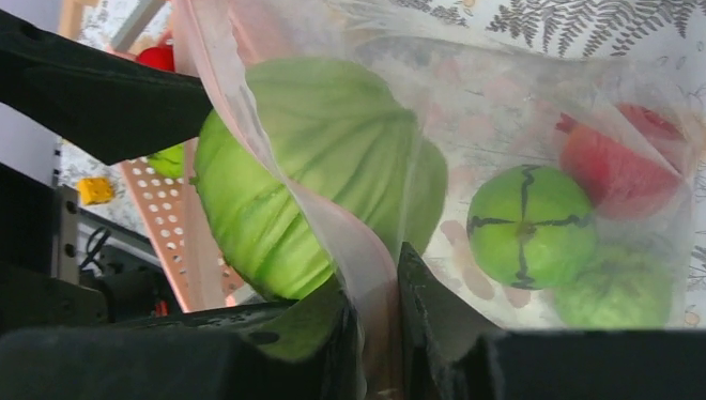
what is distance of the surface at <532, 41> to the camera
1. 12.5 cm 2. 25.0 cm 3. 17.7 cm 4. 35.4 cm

4

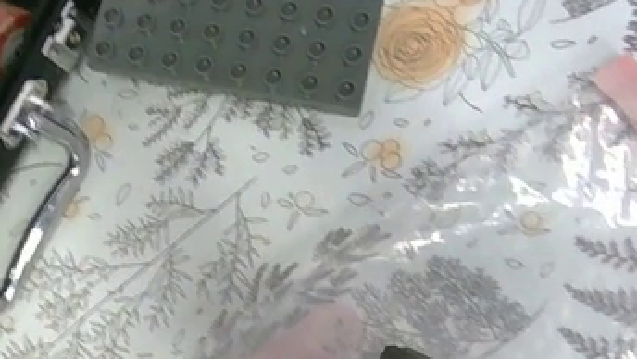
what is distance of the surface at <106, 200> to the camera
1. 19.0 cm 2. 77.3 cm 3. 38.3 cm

3

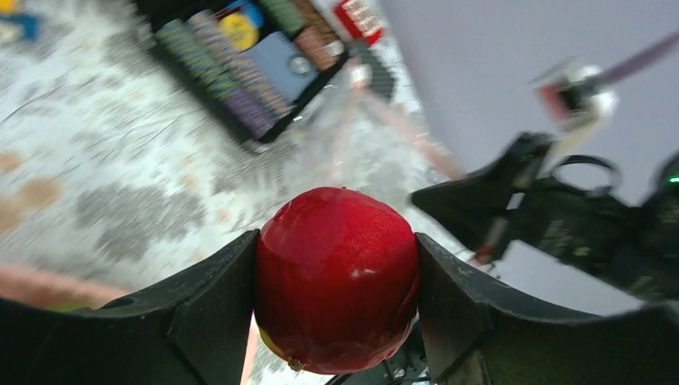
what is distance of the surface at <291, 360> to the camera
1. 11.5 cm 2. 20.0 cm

1

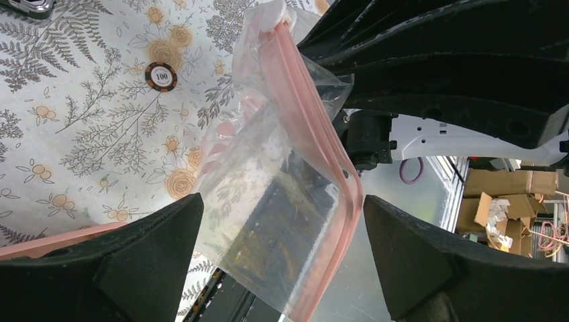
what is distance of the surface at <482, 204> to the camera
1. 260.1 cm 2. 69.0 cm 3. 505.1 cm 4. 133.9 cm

1

